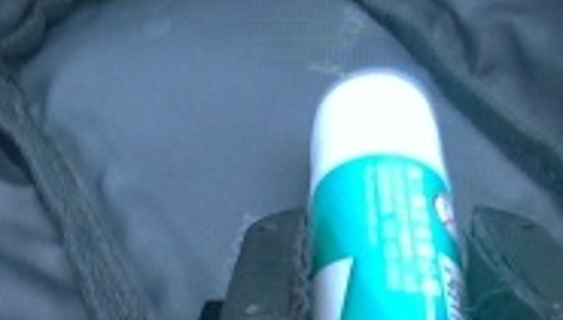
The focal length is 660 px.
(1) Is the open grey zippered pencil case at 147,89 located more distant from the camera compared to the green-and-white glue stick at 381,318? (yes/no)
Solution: yes
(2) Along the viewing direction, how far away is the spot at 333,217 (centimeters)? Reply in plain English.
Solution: The range from the camera to the spot at 333,217 is 9.1 centimeters.
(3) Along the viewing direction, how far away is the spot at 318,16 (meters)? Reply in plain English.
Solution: The estimated depth of the spot at 318,16 from the camera is 0.176 meters.
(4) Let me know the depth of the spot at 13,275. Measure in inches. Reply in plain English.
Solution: The camera is separated from the spot at 13,275 by 5.0 inches.
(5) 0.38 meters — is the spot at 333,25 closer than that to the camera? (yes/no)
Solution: yes
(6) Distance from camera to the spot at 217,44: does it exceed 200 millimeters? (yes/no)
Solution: no
